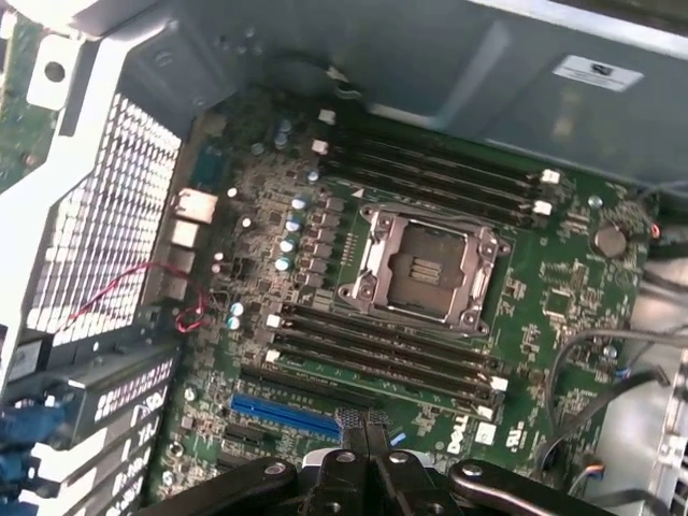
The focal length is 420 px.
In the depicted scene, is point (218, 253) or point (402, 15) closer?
point (402, 15)

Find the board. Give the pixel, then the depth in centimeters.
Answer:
(536, 313), 28.4 centimeters

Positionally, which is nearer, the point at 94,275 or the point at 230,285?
the point at 94,275

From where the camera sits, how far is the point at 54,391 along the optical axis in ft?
0.575

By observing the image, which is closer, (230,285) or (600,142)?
(600,142)

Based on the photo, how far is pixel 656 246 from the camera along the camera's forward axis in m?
0.288

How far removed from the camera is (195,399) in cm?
28.5

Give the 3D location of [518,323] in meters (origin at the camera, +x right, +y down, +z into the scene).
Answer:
(0.118, 0.040, 0.284)

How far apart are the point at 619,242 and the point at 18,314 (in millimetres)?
324

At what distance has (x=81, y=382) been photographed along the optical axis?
0.179 meters

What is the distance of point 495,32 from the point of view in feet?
0.542

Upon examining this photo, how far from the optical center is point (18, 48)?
226mm

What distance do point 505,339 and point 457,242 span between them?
0.073 meters

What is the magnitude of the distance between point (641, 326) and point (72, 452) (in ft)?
1.129

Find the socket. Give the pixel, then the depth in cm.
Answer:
[424, 270], 28.3 cm

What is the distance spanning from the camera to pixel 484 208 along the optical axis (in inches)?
11.12

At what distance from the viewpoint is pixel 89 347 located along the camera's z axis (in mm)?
207

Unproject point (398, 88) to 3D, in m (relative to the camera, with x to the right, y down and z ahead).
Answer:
(0.032, -0.102, 0.247)

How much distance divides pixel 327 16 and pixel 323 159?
0.101 m
